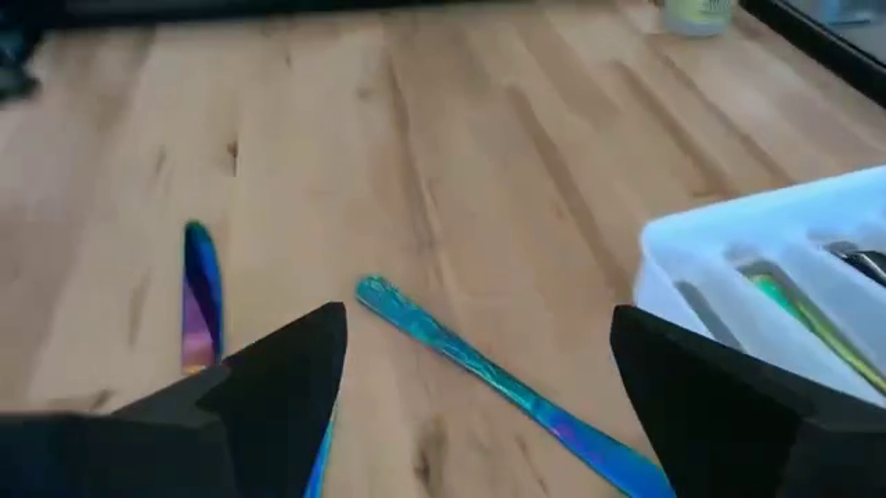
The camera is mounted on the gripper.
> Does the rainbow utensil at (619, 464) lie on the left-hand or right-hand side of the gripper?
right
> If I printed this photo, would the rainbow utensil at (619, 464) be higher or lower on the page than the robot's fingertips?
lower
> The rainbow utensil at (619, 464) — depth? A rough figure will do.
about 0.21 m
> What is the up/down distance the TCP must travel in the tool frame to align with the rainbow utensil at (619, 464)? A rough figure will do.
down by 0.11 m
